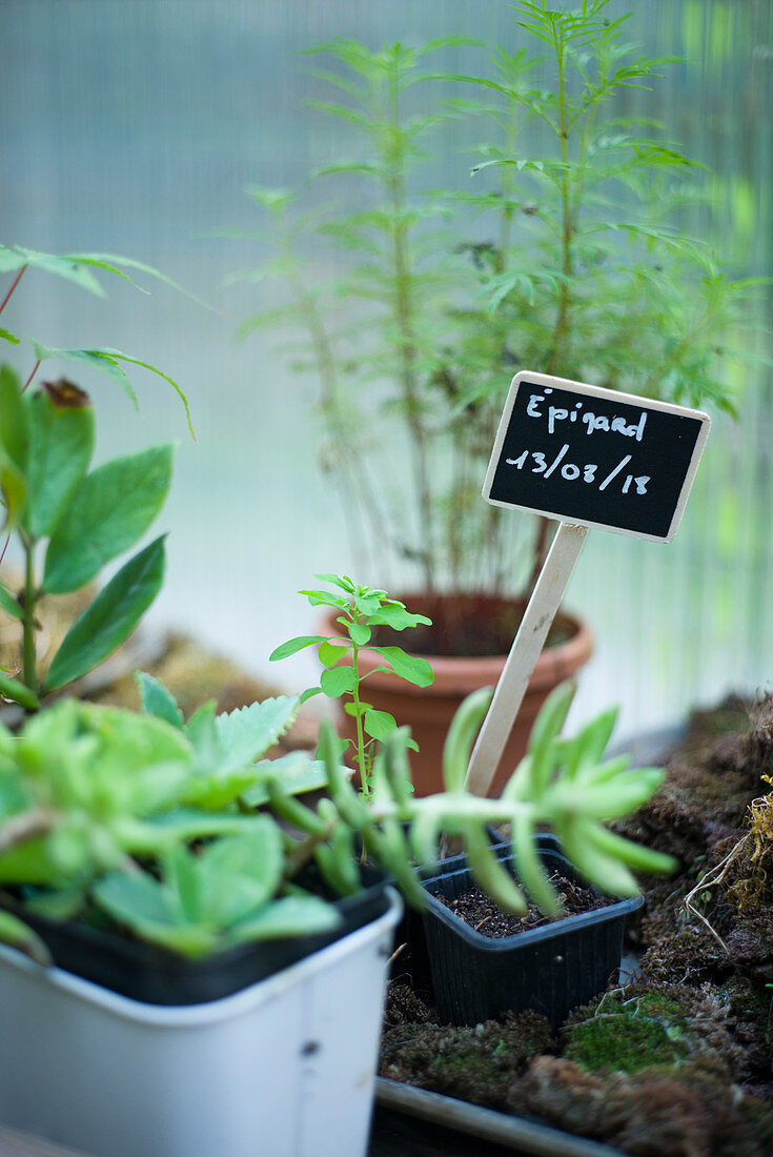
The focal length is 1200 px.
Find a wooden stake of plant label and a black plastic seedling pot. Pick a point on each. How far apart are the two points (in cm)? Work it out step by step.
Wooden stake of plant label: pixel (578, 492), depth ≈ 43.4 cm
Black plastic seedling pot: pixel (520, 956), depth ≈ 38.9 cm
Difference across the image ≈ 15.6 cm
Depth difference = 43.4 - 38.9 = 4.5 cm
Distance = √(difference across the image² + depth difference²) = √(15.6² + 4.5²) = 16.2 cm
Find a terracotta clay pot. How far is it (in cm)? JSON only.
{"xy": [464, 682], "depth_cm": 58.3}
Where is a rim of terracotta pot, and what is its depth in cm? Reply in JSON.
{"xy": [484, 664], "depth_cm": 59.1}
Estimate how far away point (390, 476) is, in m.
0.820
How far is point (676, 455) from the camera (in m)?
0.427
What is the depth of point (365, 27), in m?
0.735
